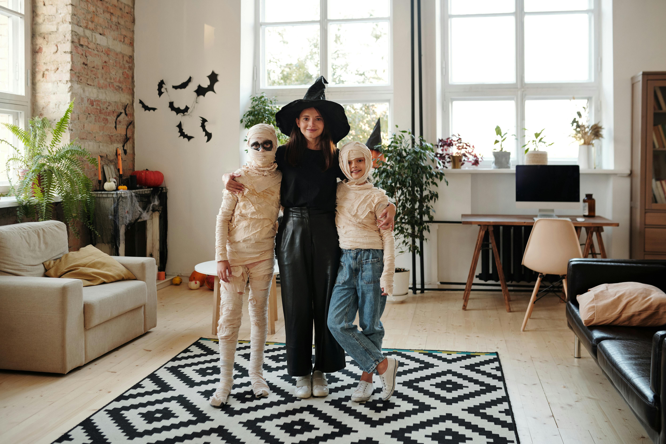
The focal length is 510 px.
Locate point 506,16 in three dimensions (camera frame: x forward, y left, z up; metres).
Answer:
(4.91, -1.66, 1.97)

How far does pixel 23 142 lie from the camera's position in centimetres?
381

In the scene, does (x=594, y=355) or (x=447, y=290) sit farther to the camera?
(x=447, y=290)

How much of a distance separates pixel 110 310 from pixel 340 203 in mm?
1601

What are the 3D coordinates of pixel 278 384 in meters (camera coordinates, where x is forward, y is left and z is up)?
(2.65, 0.28, -0.84)

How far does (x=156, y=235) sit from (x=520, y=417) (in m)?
3.86

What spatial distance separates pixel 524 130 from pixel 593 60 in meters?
0.88

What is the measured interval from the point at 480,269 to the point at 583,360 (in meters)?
1.91

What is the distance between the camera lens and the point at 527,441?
6.79 ft

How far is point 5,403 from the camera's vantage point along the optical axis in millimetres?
2422

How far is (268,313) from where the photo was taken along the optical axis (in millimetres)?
3502

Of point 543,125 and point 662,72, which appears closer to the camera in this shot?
point 662,72

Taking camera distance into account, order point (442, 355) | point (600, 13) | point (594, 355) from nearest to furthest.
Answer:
point (594, 355)
point (442, 355)
point (600, 13)

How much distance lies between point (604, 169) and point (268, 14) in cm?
356

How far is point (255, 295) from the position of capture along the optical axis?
2490mm

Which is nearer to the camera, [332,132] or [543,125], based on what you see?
[332,132]

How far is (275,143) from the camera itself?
2.44m

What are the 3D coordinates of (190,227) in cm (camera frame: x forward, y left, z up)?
(514, 143, -6)

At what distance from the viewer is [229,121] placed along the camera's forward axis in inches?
195

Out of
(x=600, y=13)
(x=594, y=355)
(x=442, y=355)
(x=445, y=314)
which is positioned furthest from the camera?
(x=600, y=13)

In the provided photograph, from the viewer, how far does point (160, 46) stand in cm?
506

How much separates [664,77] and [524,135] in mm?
1192

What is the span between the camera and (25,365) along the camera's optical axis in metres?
2.76
